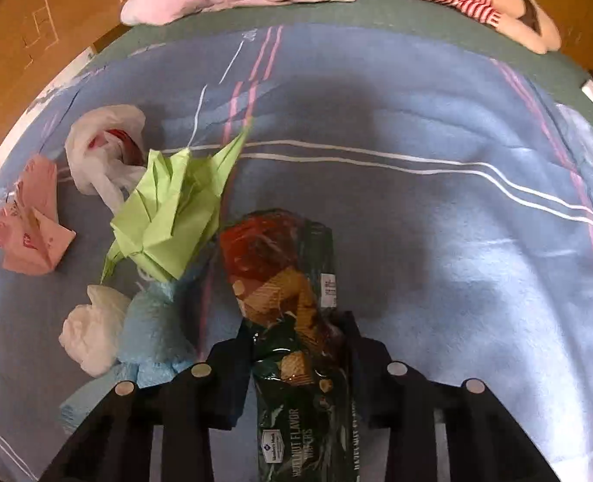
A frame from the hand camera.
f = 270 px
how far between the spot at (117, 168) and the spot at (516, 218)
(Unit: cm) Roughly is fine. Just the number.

26

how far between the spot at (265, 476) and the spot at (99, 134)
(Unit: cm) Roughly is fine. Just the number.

20

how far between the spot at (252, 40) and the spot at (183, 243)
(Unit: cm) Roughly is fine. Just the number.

29

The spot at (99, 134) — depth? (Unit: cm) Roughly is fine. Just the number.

13

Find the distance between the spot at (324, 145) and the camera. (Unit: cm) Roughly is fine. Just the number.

17

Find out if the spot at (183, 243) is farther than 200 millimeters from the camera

nope

